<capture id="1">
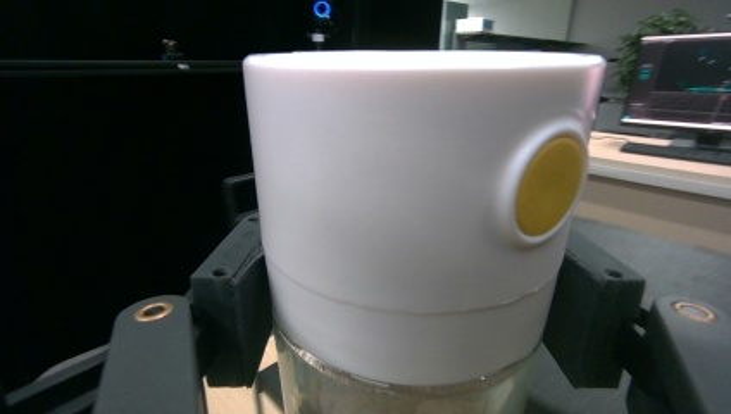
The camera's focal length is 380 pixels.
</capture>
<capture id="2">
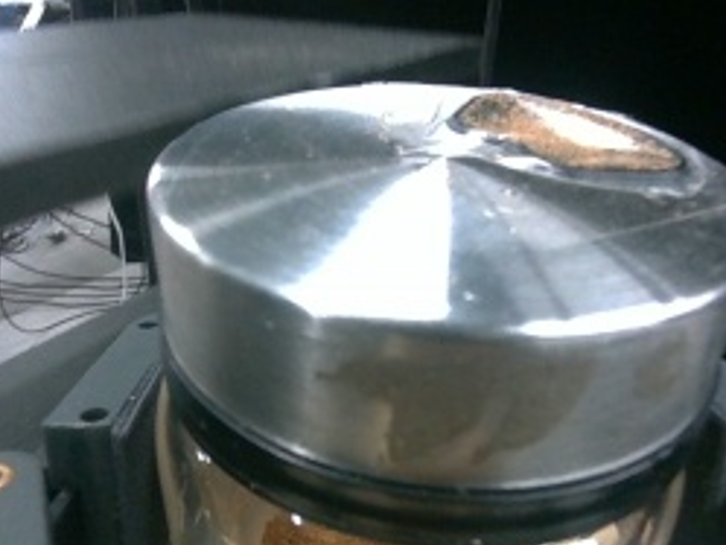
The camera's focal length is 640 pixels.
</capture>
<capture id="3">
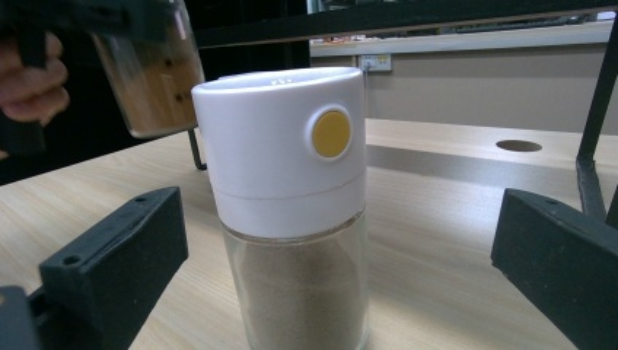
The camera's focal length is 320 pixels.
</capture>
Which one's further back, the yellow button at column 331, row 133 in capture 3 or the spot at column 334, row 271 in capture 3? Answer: the spot at column 334, row 271 in capture 3
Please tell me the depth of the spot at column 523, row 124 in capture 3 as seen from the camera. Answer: 145.7 centimetres
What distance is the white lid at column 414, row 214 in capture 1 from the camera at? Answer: 5.2 centimetres
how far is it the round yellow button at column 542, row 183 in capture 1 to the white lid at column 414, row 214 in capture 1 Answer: 1.9 centimetres
